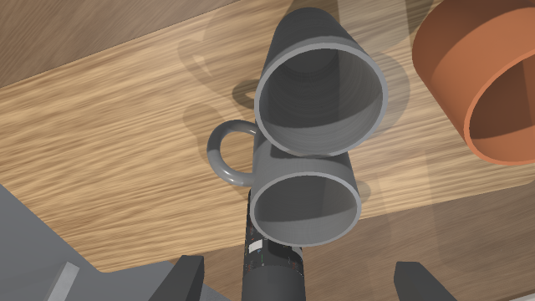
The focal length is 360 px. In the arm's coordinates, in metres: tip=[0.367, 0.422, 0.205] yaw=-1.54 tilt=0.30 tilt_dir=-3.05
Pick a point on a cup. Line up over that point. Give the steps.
Cup: pixel (318, 88)
Spot straight below the gripper: (282, 36)
Gap right in the picture: about 0.028 m
Gap up in the picture: about -0.032 m
Picture right, in the arm's axes = (cos(yaw), sin(yaw)) = (cos(-1.54), sin(-1.54)) = (0.031, -1.000)
Picture up, in the arm's axes = (-sin(yaw), cos(yaw)) = (1.000, 0.031)
Move = gap right * picture right + gap up * picture up = 0.028 * (0.031, -1.000) + (-0.032) * (1.000, 0.031) = (-0.031, -0.029) m
Target = tip + move = (0.367, 0.422) + (-0.031, -0.029) = (0.336, 0.393) m
Distance to move = sqrt((-0.031)^2 + (-0.029)^2) = 0.042 m
Lined up to begin with (within 0.02 m)? 0.042 >= 0.02, so no
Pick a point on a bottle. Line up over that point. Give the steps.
Bottle: pixel (271, 268)
Spot straight below the gripper: (282, 36)
Gap right in the picture: about -0.007 m
Gap up in the picture: about -0.154 m
Picture right, in the arm's axes = (cos(yaw), sin(yaw)) = (cos(-1.54), sin(-1.54)) = (0.031, -1.000)
Picture up, in the arm's axes = (-sin(yaw), cos(yaw)) = (1.000, 0.031)
Move = gap right * picture right + gap up * picture up = -0.007 * (0.031, -1.000) + (-0.154) * (1.000, 0.031) = (-0.154, 0.002) m
Target = tip + move = (0.367, 0.422) + (-0.154, 0.002) = (0.213, 0.424) m
Distance to move = sqrt((-0.154)^2 + 0.002^2) = 0.154 m
Lined up to begin with (within 0.02 m)? 0.154 >= 0.02, so no
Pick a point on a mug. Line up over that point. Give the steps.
Mug: pixel (470, 64)
Spot straight below the gripper: (282, 36)
Gap right in the picture: about 0.106 m
Gap up in the picture: about 0.013 m (measured parallel to the ground, though from here the point appears below the landing spot)
Picture right, in the arm's axes = (cos(yaw), sin(yaw)) = (cos(-1.54), sin(-1.54)) = (0.031, -1.000)
Picture up, in the arm's axes = (-sin(yaw), cos(yaw)) = (1.000, 0.031)
Move = gap right * picture right + gap up * picture up = 0.106 * (0.031, -1.000) + 0.013 * (1.000, 0.031) = (0.016, -0.106) m
Target = tip + move = (0.367, 0.422) + (0.016, -0.106) = (0.383, 0.316) m
Distance to move = sqrt(0.016^2 + (-0.106)^2) = 0.107 m
Lined up to begin with (within 0.02 m)? 0.107 >= 0.02, so no
